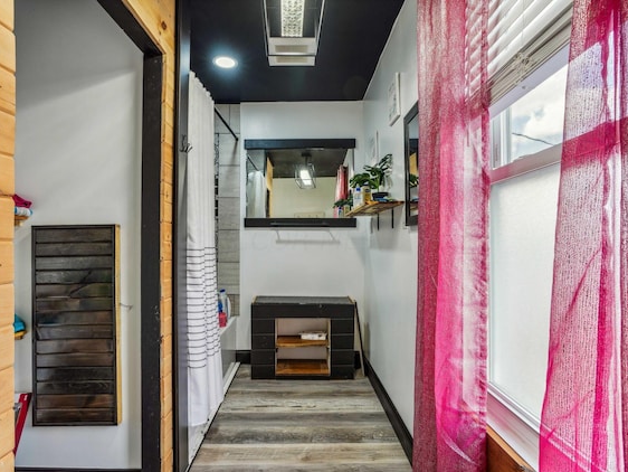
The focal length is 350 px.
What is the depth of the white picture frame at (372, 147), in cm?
284.8
